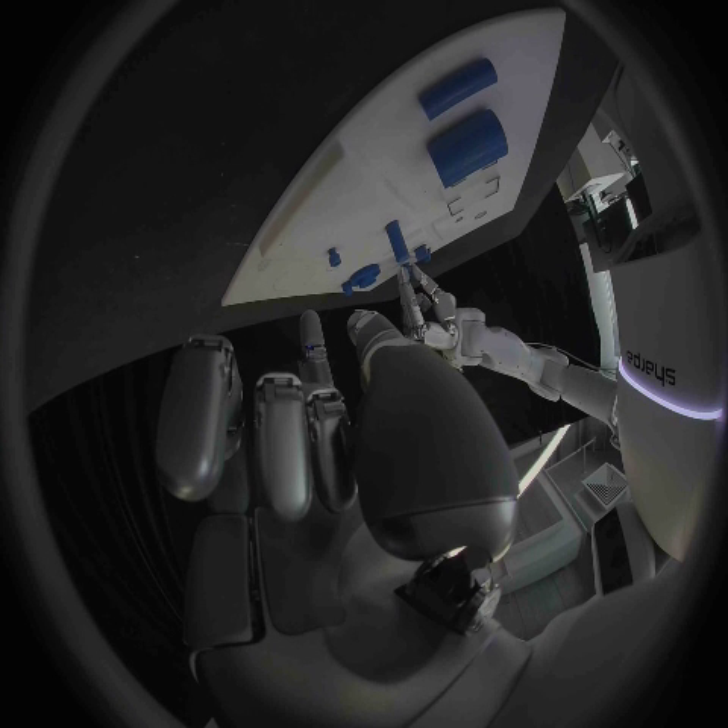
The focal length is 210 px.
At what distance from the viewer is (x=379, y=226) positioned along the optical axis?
0.670 ft

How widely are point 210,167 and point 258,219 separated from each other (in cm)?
6.3

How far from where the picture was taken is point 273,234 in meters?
0.15

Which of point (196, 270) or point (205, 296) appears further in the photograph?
point (205, 296)

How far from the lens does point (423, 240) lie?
319mm

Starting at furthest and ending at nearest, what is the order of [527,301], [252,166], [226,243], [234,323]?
[527,301] → [234,323] → [226,243] → [252,166]

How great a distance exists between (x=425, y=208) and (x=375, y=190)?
0.12m

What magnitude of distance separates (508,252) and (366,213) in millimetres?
1400

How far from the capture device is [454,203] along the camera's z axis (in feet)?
0.63

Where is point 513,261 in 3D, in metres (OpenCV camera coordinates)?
(1.023, -0.539, 1.055)

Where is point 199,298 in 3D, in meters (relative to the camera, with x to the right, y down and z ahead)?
(-0.185, -0.061, 0.189)

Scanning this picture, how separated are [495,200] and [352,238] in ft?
0.81

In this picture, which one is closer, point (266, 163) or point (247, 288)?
point (266, 163)

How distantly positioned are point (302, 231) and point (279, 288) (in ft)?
0.44

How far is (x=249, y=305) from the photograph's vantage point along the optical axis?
11.04 inches

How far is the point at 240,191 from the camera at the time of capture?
11.0cm

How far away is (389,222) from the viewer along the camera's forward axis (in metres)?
0.20

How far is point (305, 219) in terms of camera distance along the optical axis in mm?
142

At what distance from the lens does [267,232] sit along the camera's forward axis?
15.2cm

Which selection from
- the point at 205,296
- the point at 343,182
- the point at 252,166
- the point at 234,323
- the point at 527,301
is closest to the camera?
the point at 252,166

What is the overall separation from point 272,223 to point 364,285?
249 mm

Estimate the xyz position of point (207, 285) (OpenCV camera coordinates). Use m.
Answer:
(-0.166, -0.068, 0.180)

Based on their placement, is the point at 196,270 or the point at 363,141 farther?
the point at 196,270
